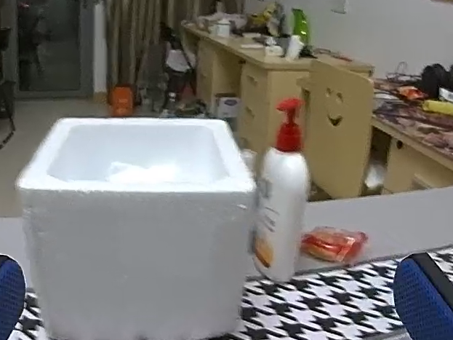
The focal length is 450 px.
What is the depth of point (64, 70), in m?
3.83
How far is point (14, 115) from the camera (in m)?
3.35
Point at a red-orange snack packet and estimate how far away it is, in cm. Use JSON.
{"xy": [331, 244], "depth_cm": 50.1}
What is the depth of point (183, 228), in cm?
32.2
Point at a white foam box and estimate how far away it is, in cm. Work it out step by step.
Position in the image: (137, 212)
Edge pixels: (24, 231), (250, 229)
Size in pixels = √((250 − 24)² + (231 − 229)²) = 226 px
True size ≈ 17.0 cm
Depth = focal length × true size ÷ size in pixels = 450 × 17.0 ÷ 226 = 33.8 cm
